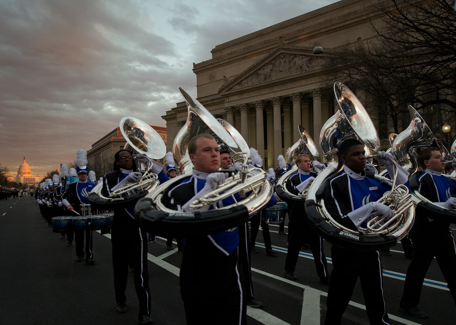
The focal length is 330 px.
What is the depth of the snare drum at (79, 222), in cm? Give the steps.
Endpoints: (71, 222), (88, 222)
Real span ≈ 35.9 cm
Span in pixels = 88 - 71 = 17 px
Depth = focal length · real span / span in pixels = 330 · 35.9 / 17 = 696.9 cm
